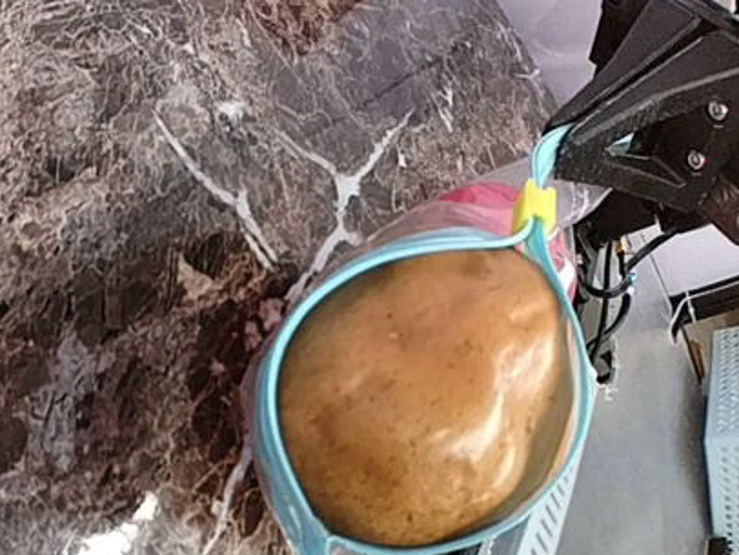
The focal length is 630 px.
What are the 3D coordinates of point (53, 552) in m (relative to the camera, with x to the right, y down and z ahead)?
(-0.081, 0.071, 0.136)

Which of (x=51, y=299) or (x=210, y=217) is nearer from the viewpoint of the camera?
(x=51, y=299)

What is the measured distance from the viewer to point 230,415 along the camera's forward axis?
0.195 m

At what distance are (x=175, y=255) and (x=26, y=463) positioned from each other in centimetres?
8.4

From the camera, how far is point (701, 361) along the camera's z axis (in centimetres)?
79.6

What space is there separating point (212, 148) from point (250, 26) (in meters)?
0.079

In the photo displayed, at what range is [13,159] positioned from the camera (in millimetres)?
161

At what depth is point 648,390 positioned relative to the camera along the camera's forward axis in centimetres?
56.5

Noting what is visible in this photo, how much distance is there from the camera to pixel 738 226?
20.2cm

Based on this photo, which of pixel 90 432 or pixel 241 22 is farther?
pixel 241 22

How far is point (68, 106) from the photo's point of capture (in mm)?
181

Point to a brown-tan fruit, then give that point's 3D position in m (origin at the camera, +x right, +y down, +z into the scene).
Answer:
[430, 395], at (0.011, 0.020, 0.106)

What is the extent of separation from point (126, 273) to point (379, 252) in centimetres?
9.8

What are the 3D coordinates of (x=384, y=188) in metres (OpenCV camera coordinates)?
(0.008, -0.044, 0.307)

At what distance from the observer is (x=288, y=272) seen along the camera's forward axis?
236mm

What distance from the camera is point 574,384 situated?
11.6cm

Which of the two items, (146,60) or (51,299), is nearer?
(51,299)

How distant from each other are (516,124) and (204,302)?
360 millimetres
